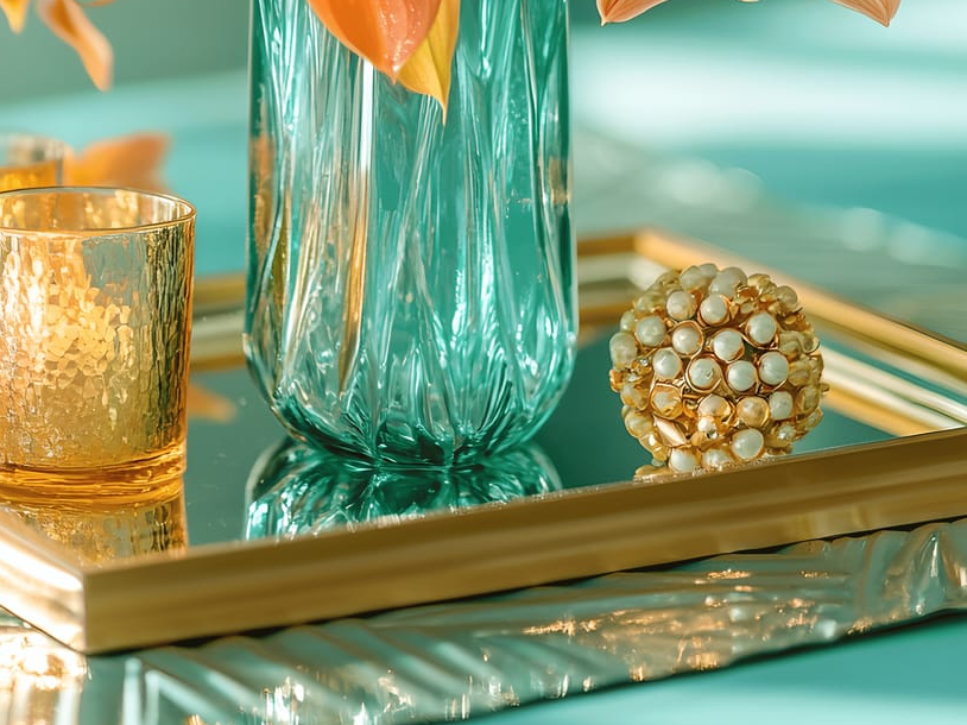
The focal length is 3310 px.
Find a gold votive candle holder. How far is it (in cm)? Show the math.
Position in the image: (74, 341)
Endpoints: (74, 188), (77, 498)
Apparent size = √((77 − 74)² + (498 − 188)²) = 310 px
Actual size ≈ 9.3 cm
Depth = focal length × actual size ÷ apparent size = 3310 × 9.3 ÷ 310 = 99.3 cm
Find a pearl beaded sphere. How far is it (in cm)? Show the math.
Position in the image: (716, 371)
Endpoints: (624, 407), (813, 332)
Apparent size = √((813 − 624)² + (407 − 332)²) = 203 px
Actual size ≈ 6.4 cm
Depth = focal length × actual size ÷ apparent size = 3310 × 6.4 ÷ 203 = 104.4 cm
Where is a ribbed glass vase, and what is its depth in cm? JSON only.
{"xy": [411, 214], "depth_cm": 101.9}
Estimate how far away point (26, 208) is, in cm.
105.1
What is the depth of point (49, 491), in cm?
99.7
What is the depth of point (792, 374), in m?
1.043
